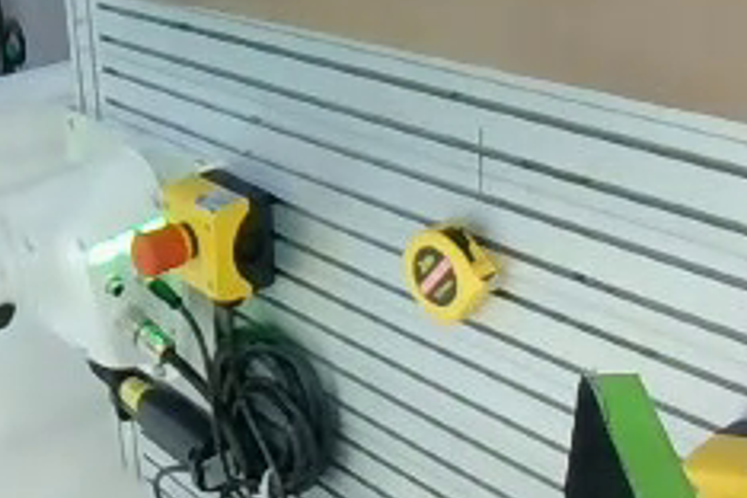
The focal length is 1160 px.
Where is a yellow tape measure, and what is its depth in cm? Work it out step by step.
Location: (448, 266)
Endpoints: (413, 237), (476, 301)
Size in the image = sqrt((476 - 413)^2 + (301 - 237)^2) = 90 px
True size: about 5.8 cm
Depth = focal length * true size / size in the image = 1160 * 5.8 / 90 = 74.8 cm
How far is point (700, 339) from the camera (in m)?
0.587
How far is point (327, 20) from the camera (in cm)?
56.6
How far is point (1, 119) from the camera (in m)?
2.194
